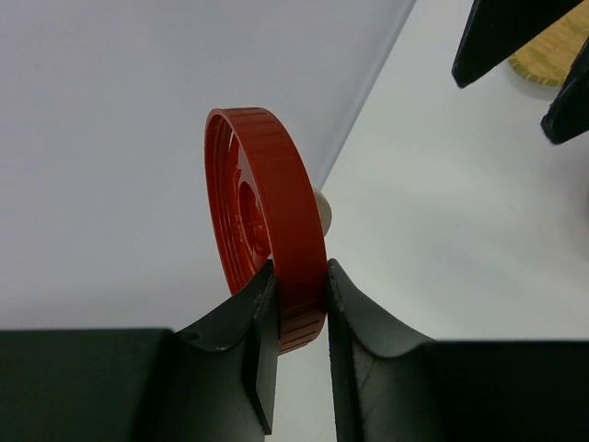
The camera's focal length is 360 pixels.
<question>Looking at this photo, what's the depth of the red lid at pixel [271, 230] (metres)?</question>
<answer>0.119 m</answer>
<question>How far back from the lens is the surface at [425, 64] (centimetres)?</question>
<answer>56.0 cm</answer>
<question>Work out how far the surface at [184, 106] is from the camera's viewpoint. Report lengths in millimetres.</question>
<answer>496 mm</answer>
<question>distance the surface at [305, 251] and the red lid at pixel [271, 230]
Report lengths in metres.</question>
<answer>0.014 m</answer>
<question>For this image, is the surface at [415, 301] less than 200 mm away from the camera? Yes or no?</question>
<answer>No</answer>
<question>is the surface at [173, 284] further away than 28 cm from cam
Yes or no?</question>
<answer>Yes</answer>
